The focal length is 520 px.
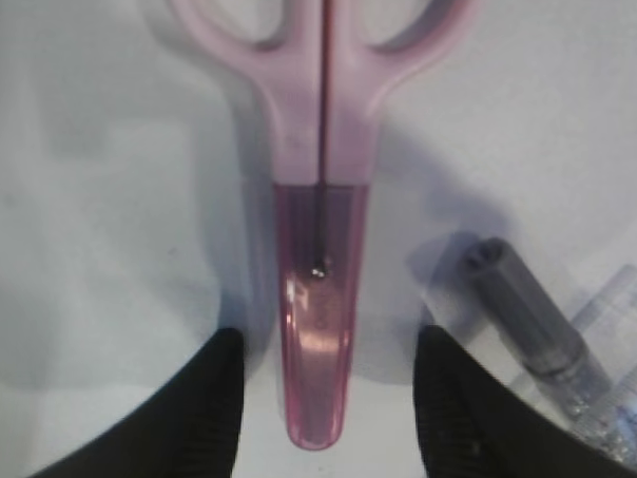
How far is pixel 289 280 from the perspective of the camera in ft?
0.353

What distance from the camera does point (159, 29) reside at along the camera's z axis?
9.1 centimetres

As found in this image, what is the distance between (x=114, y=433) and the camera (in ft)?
0.256

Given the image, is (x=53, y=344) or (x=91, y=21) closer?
(x=91, y=21)

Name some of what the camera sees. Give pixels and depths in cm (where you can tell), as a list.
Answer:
- pink scissors (321,306): 11.0 cm
- silver glitter glue (524,312): 10.8 cm
- clear ruler (624,339)

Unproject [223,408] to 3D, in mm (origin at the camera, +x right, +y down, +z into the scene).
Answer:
(-18, 32, 100)

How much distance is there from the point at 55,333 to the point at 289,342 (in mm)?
52

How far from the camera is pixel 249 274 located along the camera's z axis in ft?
0.369

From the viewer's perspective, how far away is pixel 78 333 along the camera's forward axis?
0.117 m

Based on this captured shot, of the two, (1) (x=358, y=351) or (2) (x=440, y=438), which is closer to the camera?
(2) (x=440, y=438)

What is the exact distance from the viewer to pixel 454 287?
0.379ft

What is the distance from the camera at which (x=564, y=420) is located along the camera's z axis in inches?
4.83

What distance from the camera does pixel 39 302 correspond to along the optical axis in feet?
0.371

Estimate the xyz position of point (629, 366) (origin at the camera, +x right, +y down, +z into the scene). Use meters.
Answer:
(0.068, 0.028, 0.116)

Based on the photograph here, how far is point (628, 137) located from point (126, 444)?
0.105m

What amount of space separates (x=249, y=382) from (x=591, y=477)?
0.255 ft

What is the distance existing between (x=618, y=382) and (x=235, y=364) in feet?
0.273
